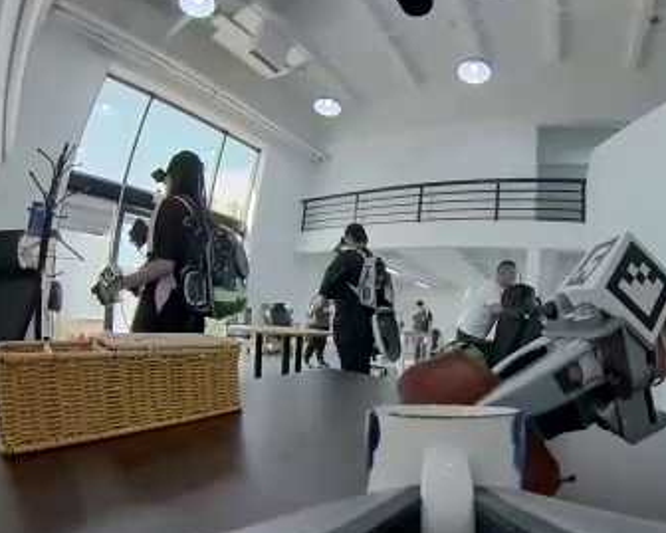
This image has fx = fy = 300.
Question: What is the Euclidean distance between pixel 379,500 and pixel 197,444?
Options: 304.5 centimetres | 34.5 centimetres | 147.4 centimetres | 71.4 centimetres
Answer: 34.5 centimetres

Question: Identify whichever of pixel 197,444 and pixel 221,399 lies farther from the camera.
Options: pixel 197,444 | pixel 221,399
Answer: pixel 221,399

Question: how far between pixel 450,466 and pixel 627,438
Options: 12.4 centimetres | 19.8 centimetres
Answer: 19.8 centimetres

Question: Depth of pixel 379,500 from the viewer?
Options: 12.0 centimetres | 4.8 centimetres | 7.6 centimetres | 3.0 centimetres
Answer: 7.6 centimetres

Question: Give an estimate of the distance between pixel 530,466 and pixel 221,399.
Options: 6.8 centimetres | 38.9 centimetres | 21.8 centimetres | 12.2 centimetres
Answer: 38.9 centimetres

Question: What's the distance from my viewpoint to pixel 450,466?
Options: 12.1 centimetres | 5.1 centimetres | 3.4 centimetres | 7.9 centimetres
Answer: 7.9 centimetres

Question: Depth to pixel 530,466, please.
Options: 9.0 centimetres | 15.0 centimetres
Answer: 15.0 centimetres

